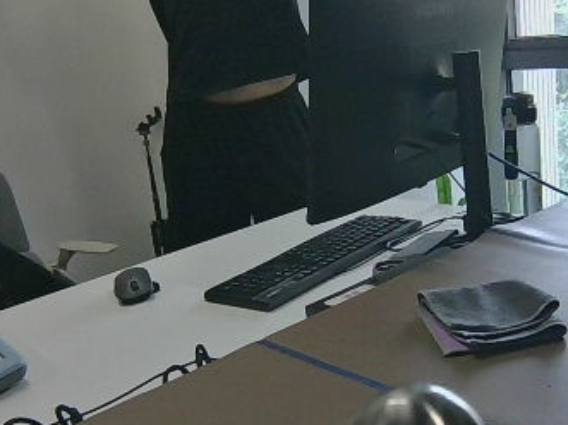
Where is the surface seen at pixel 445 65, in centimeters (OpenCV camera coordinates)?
(25.0, -22.7, 123.6)

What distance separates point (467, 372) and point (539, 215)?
0.510 metres

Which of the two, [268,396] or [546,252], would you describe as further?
[546,252]

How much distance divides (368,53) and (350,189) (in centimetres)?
18.7

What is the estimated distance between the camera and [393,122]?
46.03 inches

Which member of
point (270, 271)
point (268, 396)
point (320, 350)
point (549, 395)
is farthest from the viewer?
point (270, 271)

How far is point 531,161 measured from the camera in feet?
4.612

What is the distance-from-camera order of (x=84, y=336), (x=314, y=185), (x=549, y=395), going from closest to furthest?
1. (x=549, y=395)
2. (x=314, y=185)
3. (x=84, y=336)

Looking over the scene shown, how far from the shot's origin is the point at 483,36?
130.5cm

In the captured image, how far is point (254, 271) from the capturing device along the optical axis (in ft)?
4.364

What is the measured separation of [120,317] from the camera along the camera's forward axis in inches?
49.15

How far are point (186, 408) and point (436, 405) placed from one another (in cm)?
62.0

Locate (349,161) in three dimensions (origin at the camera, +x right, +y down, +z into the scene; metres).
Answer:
(0.091, -0.070, 1.114)

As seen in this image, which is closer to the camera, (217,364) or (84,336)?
(217,364)

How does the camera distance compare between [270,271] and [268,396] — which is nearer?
[268,396]

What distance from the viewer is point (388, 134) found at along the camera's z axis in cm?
116.5

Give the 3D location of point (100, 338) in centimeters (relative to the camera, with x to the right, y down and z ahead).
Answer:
(-26.5, 18.4, 117.7)

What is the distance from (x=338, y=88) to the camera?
3.494 feet

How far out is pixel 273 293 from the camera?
1.217m

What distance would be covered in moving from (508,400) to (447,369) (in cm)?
8.1

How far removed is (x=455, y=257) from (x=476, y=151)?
264 millimetres

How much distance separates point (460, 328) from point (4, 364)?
621 millimetres

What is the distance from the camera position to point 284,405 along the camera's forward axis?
680 millimetres
